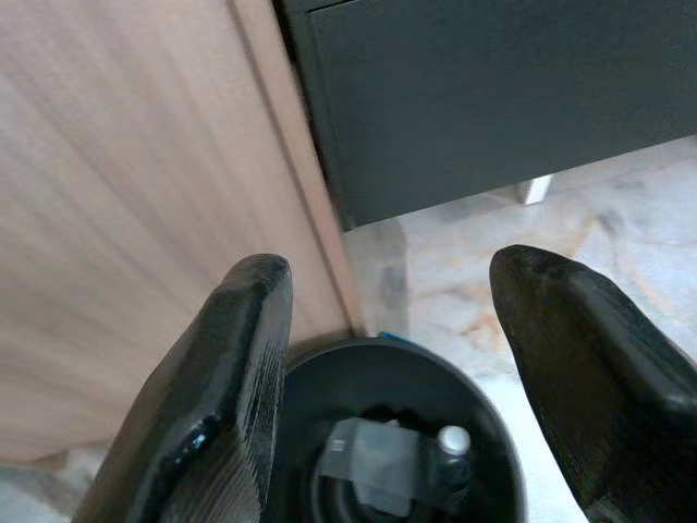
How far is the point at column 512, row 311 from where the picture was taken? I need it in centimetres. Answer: 9.2 centimetres
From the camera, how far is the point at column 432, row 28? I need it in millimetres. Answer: 383 millimetres
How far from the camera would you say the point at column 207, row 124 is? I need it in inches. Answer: 9.1 inches
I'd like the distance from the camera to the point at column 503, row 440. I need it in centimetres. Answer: 41.3 centimetres
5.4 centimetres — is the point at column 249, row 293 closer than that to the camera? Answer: No
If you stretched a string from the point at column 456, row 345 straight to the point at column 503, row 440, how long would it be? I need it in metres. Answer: 0.356 metres
